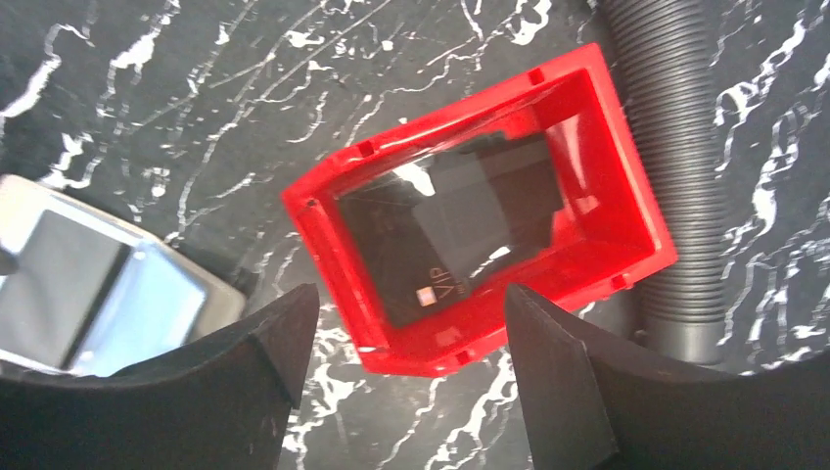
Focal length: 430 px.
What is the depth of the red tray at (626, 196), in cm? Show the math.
Real span ~ 17.9 cm
Edge pixels: (328, 290), (639, 157)
Apparent span = sqrt((639 - 328)**2 + (290 - 157)**2) = 338 px
Distance = focal length * real span / apparent span = 430 * 17.9 / 338 = 22.8 cm
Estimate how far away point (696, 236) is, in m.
0.255
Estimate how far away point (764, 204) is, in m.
0.304
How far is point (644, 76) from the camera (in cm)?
26.4
